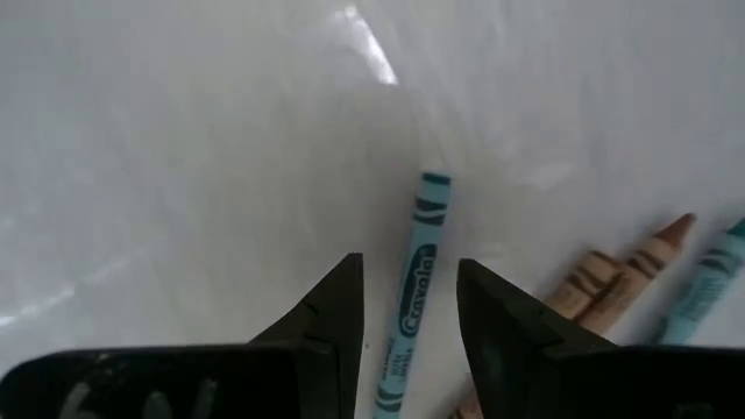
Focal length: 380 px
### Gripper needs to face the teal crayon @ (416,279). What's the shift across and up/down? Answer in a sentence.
Lining the jaws up with the teal crayon @ (416,279) requires a translation of 0.1 cm right and 0.4 cm down.

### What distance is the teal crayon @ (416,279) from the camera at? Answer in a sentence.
Along the camera's viewing axis, the teal crayon @ (416,279) is 11.5 cm out.

